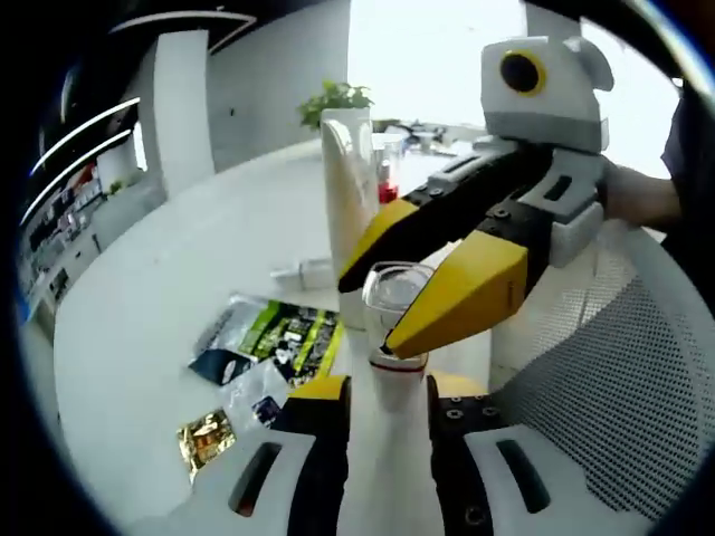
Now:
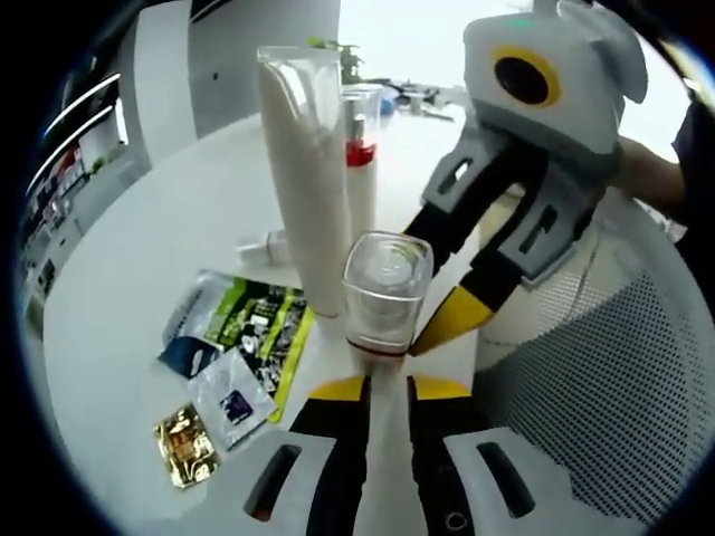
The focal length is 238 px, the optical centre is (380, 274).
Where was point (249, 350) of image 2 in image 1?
[283, 361]
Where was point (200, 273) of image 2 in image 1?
[232, 294]
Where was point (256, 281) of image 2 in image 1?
[289, 304]
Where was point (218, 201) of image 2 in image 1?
[246, 232]
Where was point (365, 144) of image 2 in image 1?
[390, 186]
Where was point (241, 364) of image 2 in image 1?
[275, 374]
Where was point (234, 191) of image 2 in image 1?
[261, 224]
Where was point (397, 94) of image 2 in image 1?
[407, 134]
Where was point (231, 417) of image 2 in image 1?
[263, 419]
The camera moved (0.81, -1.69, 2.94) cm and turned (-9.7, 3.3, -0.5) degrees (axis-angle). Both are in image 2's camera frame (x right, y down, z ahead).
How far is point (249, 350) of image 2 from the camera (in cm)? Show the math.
Match in image 1: (283, 361)
Lens distortion: too large to triangulate
Depth by eye ≈ 16.5 cm
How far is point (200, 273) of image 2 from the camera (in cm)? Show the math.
Match in image 1: (232, 294)
Lens distortion: too large to triangulate
Depth by eye ≈ 21.7 cm
